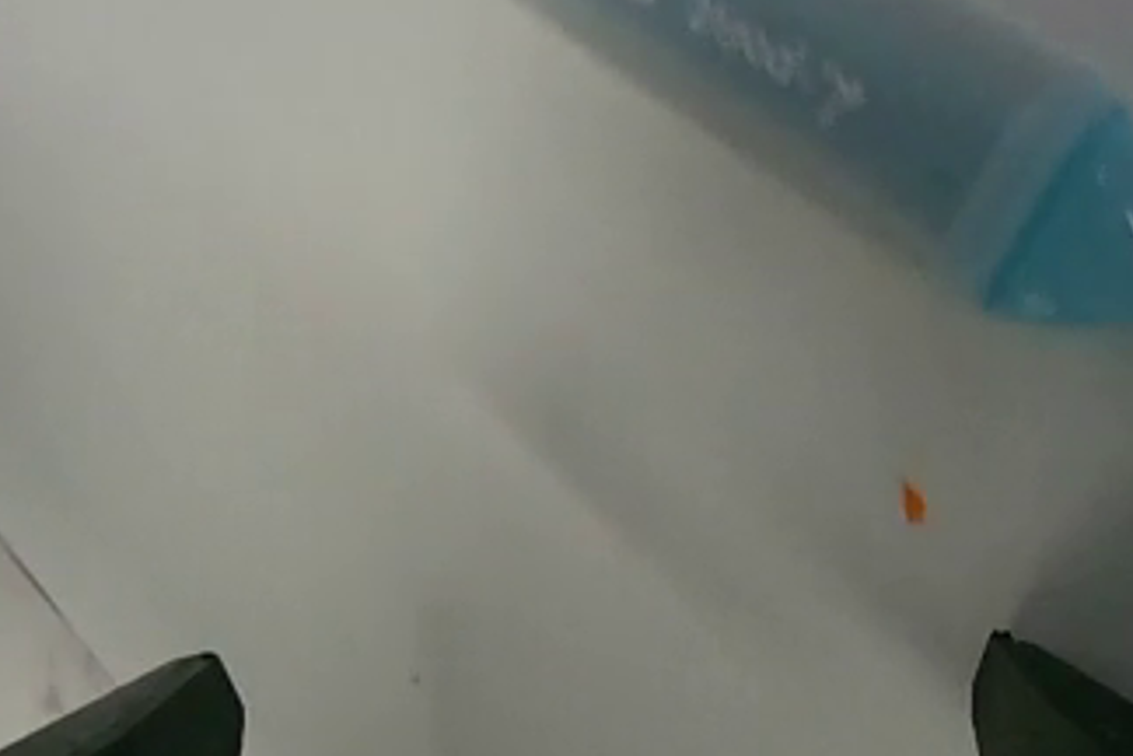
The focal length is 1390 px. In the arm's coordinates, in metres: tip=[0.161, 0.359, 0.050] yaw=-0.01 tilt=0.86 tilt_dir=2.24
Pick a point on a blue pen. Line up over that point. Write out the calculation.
Blue pen: at (907, 106)
Going straight down, the gripper lands at: (738, 614)
Gap right in the image ≈ 0.027 m
Gap up in the image ≈ 0.059 m
Image right, in the arm's axes = (cos(yaw), sin(yaw)) = (cos(-0.01), sin(-0.01)) = (1.000, -0.010)
Image up, in the arm's axes = (-sin(yaw), cos(yaw)) = (0.010, 1.000)
Move = gap right × image right + gap up × image up = 0.027 × (1.000, -0.010) + 0.059 × (0.010, 1.000) = (0.028, 0.059) m
New position = tip + move = (0.161, 0.359) + (0.028, 0.059) = (0.189, 0.418) m
Length of the move = √(0.028² + 0.059²) = 0.065 m
Lined up to begin with (within 0.02 m)? 0.065 ≥ 0.02, so no
